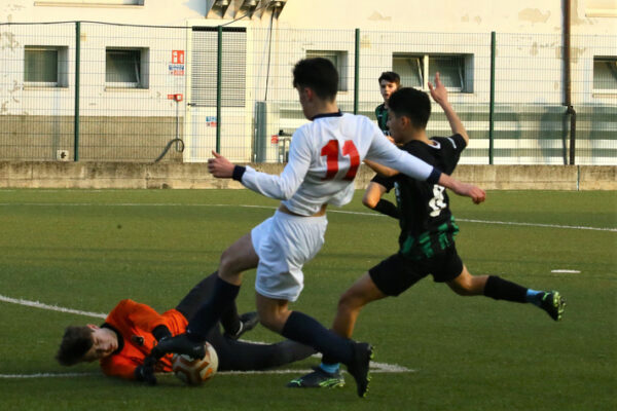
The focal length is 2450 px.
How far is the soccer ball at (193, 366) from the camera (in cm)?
1163.3
